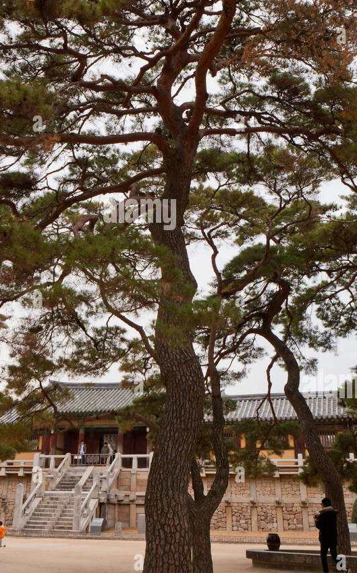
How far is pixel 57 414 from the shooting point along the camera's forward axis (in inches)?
345

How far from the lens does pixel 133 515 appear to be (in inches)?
991

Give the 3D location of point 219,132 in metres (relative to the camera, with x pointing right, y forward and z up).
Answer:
(0.61, 9.34, 2.28)

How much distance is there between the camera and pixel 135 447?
31.8 m

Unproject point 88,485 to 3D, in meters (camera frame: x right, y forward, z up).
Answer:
(-3.52, 25.00, -7.68)

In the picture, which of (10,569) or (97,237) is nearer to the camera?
(97,237)

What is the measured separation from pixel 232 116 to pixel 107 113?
1.88m

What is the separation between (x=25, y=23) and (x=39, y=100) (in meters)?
1.48

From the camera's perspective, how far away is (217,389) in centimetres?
1077

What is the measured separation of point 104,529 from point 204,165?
57.7 ft

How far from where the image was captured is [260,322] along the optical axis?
43.3ft

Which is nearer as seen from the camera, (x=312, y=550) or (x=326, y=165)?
(x=326, y=165)

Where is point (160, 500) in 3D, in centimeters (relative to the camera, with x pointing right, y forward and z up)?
(-21, 756, -247)

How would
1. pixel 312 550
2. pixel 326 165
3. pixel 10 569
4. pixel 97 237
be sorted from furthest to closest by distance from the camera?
pixel 312 550 > pixel 10 569 > pixel 326 165 > pixel 97 237

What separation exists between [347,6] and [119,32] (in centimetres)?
314

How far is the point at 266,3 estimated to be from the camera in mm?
8090

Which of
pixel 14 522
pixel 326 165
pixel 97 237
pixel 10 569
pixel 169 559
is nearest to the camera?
pixel 97 237

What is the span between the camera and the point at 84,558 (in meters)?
15.2

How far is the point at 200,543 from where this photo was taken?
975 centimetres

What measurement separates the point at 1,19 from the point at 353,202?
24.9 ft

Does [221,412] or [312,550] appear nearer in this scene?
[221,412]

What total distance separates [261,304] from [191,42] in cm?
555

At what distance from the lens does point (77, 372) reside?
356 inches
